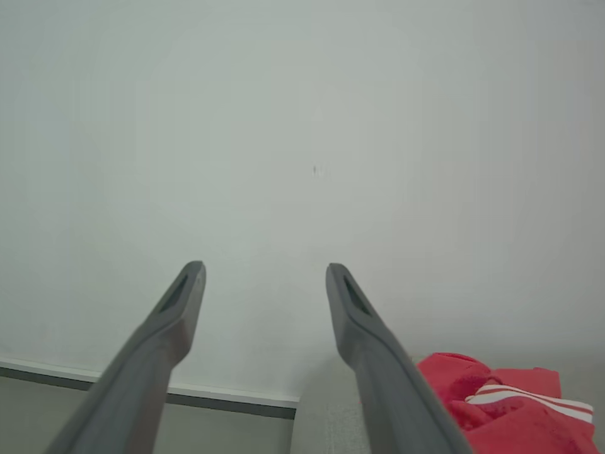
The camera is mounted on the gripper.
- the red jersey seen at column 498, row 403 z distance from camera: 0.270 m
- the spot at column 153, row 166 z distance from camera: 0.513 m
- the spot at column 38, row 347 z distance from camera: 0.664 m
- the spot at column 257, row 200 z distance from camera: 0.529 m
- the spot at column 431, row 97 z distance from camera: 0.470 m
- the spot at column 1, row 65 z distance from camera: 0.462 m
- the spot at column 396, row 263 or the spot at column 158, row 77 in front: the spot at column 158, row 77
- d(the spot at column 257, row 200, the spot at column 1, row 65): 0.486 m
